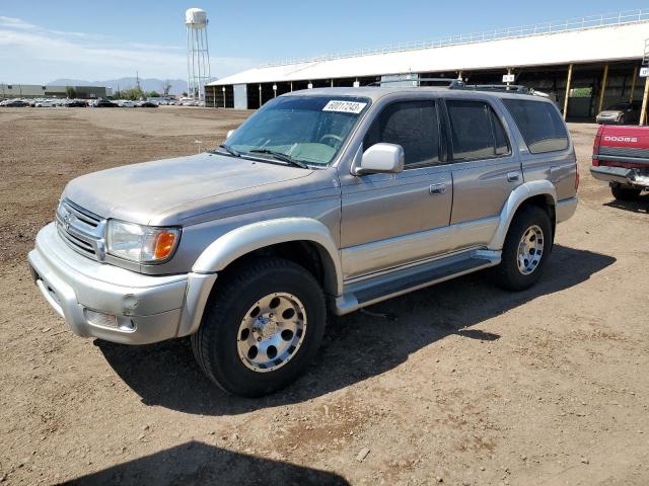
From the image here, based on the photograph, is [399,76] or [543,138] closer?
[543,138]

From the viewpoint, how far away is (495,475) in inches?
106

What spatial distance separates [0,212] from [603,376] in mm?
8181

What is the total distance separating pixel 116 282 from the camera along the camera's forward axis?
2840 millimetres

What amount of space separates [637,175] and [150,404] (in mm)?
8370

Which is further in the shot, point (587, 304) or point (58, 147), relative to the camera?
point (58, 147)

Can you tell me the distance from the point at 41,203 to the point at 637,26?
3742 centimetres

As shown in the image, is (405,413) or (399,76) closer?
(405,413)

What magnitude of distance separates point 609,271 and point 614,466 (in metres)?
3.75

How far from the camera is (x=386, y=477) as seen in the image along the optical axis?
8.79 ft

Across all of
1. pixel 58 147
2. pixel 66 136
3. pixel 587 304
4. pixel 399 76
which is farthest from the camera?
pixel 66 136

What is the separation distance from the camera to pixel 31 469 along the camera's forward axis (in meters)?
2.69

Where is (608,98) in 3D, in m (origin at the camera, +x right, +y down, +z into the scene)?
(23.97, -12.17, 43.19)

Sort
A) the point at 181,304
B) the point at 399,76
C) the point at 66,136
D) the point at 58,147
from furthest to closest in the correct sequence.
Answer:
the point at 66,136 → the point at 58,147 → the point at 399,76 → the point at 181,304

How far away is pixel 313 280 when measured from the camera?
3.41 meters

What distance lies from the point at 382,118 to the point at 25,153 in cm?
1497

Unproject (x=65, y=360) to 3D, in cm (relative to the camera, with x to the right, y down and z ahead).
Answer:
(-188, 86, 372)

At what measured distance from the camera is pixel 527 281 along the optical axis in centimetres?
531

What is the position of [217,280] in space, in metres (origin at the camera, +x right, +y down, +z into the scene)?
(-0.66, 0.23, 3.16)

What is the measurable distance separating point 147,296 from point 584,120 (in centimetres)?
4143

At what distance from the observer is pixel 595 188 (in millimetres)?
11133

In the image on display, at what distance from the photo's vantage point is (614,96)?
4238cm

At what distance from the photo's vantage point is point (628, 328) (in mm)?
4484
